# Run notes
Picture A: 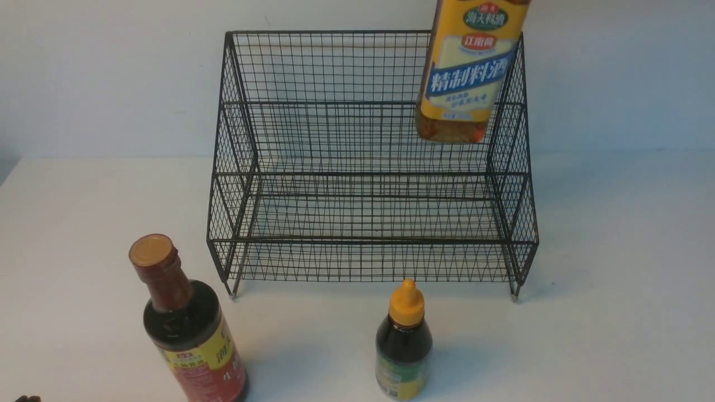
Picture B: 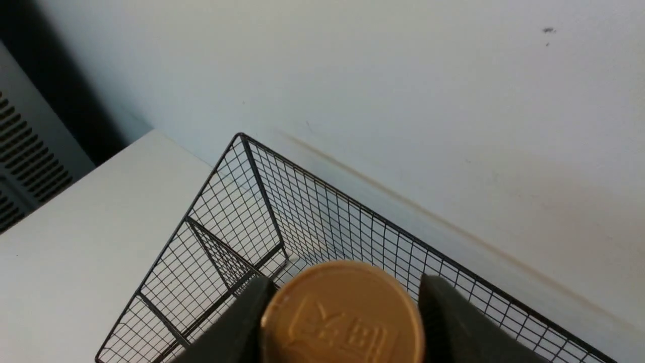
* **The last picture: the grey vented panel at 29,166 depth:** 34 inches
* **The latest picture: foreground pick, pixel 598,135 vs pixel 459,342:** pixel 459,342
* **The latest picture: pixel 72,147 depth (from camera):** 37 inches
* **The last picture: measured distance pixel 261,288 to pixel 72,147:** 38 inches
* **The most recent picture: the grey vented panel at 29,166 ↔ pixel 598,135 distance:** 37 inches
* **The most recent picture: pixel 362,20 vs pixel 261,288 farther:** pixel 362,20
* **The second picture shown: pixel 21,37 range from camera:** 39 inches
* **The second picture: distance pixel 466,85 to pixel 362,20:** 3 inches
